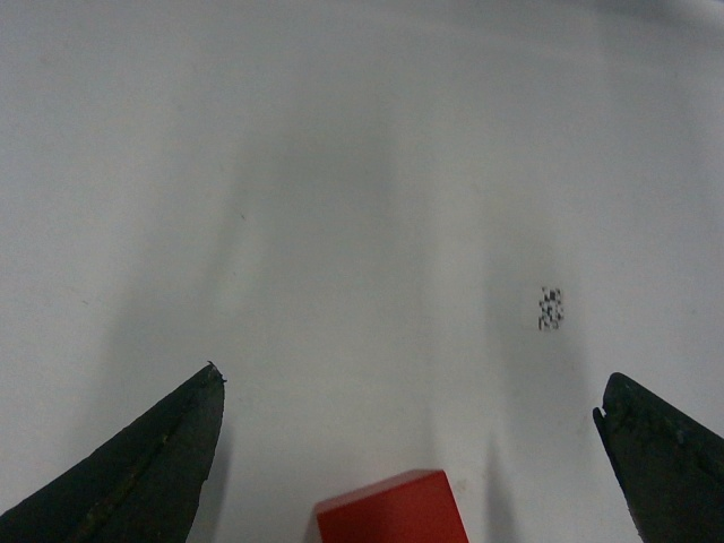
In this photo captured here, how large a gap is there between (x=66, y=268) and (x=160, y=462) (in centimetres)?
11.8

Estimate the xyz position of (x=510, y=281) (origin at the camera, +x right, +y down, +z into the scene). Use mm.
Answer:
(57, 0, 184)

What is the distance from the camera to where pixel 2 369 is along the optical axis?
142mm

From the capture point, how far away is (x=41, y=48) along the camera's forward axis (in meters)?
0.194

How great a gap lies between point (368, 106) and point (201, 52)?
0.264 feet

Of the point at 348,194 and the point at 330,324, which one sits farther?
the point at 348,194

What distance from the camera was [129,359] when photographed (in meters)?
0.149

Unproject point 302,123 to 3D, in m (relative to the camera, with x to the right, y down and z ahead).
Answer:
(-0.030, -0.069, 0.200)

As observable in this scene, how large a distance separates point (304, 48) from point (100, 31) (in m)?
0.092

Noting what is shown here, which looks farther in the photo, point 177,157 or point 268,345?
point 177,157

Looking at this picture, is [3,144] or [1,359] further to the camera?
[3,144]

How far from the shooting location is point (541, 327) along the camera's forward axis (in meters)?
0.177

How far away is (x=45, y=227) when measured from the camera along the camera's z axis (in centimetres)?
16.3

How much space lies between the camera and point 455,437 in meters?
0.154

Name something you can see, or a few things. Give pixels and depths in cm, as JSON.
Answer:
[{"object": "white table", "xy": [362, 170], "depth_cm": 19.4}, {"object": "red block", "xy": [393, 510], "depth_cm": 12.1}]

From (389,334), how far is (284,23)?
0.545ft

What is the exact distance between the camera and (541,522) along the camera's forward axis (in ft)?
0.479

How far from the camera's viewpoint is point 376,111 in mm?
209
